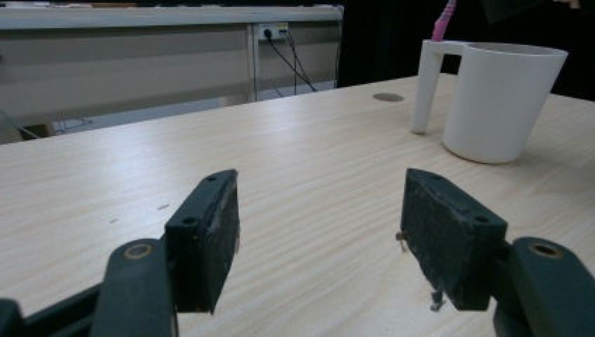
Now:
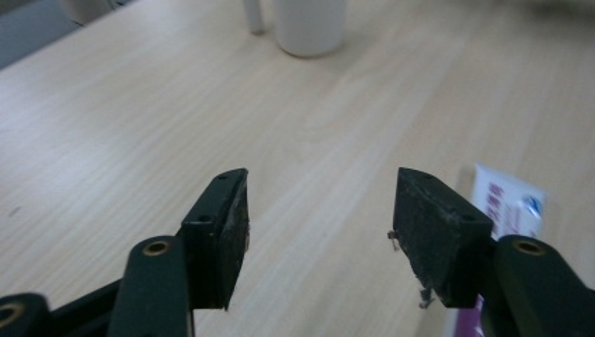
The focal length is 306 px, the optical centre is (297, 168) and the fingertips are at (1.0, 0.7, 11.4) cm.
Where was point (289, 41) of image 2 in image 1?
[458, 141]
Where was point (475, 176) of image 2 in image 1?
out of view
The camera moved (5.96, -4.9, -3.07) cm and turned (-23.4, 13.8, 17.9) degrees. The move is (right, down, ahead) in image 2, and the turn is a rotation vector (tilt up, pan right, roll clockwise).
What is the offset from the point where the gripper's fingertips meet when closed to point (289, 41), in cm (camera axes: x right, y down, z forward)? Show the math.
Match in image 1: (458, 141)
Lens distortion: small
Without the rotation = (458, 141) rotated by (23.4, -13.8, -17.9) degrees = (354, -30)
Parallax in y = -30 - 41 = -71 px
Pixels from centre = -30 - 168 = -198 px
Depth = (focal length * move down - pixels from centre * move ahead) / parallax = (306 * (-4.9) - (-198) * (-3.07)) / (-71) = (-1499.4 - 607.86) / (-71) = -2107.26 / (-71) = 29.7 cm
Right of the camera = (x - centre x) * depth / focal length = (289 - 297) * 29.7 / 306 = -0.8 cm
Down from the camera = (y - centre y) * depth / focal length = (41 - 168) * 29.7 / 306 = -12.3 cm
From the fingertips = (right, down, depth) - fingertips = (-0.8, -12.3, 29.7) - (1.0, 0.7, 11.4) = (-1.8, -13.0, 18.3) cm
Between the fingers? no
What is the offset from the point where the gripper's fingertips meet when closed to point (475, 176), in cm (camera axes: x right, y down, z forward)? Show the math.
Match in image 1: out of view, so can't triangulate
Estimated depth: about 21.6 cm
Right of the camera = (x - centre x) * depth / focal length = (475 - 297) * 21.6 / 306 = 12.6 cm
Down from the camera = (y - centre y) * depth / focal length = (176 - 168) * 21.6 / 306 = 0.6 cm
From the fingertips = (right, down, depth) - fingertips = (12.6, 0.6, 21.6) - (1.0, 0.7, 11.4) = (11.6, -0.1, 10.2) cm
Between the fingers? no
